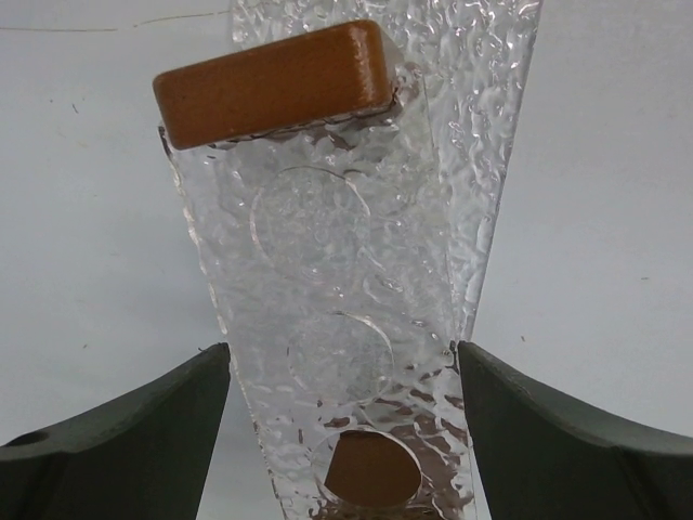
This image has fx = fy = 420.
Question: Less than 80 mm between the lens and pixel 534,167? (Y/N)
Answer: N.

Question: Is pixel 669,455 at less than 22 mm from the camera? (Y/N)
Answer: N.

Question: camera to pixel 349,456 distance pls
Tell me briefly.
Answer: The distance from the camera to pixel 349,456 is 131 mm.

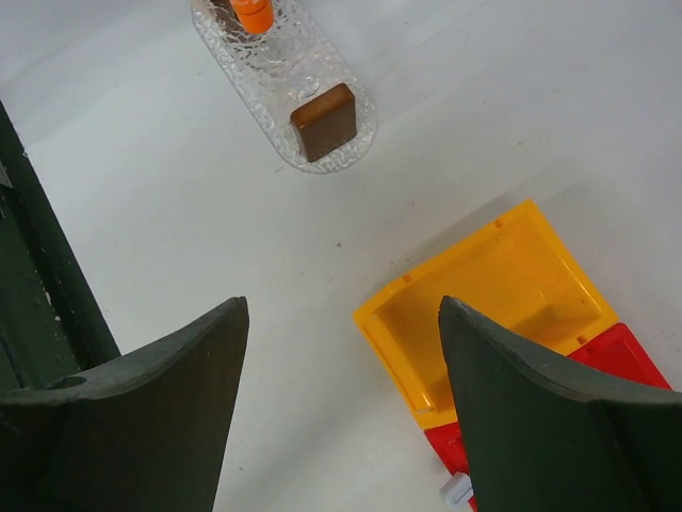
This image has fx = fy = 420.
Question: Less than 900 mm between the lens and pixel 617,272? (Y/N)
Answer: Y.

Question: Is pixel 12,210 at less than 200 mm from the camera? (Y/N)
Answer: N.

Question: camera to pixel 293,179 distance pls
Tell me briefly.
Answer: The distance from the camera to pixel 293,179 is 442 mm.

